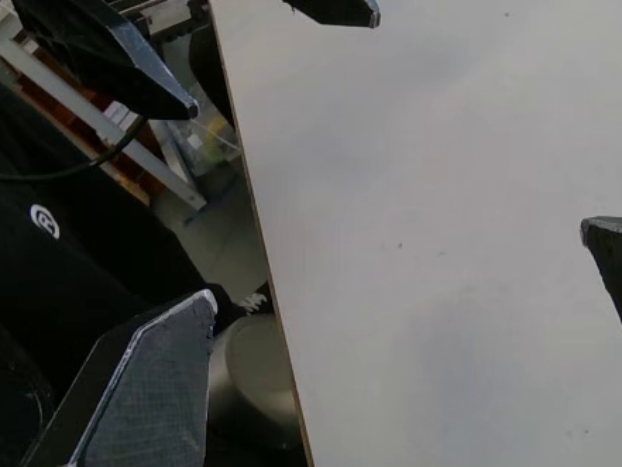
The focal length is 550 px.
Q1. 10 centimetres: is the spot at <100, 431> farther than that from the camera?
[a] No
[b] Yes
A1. [a]

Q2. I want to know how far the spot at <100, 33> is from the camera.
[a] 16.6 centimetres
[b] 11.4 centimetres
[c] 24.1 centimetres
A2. [a]

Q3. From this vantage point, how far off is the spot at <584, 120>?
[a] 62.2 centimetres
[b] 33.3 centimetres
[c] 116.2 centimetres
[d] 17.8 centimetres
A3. [d]

